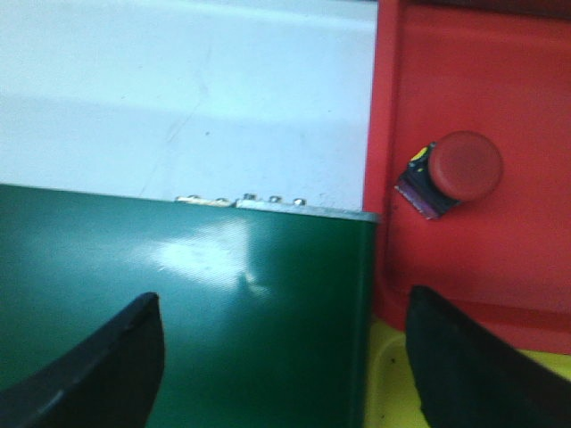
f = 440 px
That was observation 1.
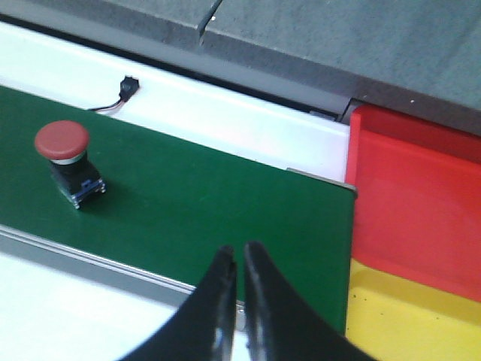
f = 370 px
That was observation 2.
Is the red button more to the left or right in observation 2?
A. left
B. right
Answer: A. left
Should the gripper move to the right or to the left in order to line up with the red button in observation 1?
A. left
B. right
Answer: B. right
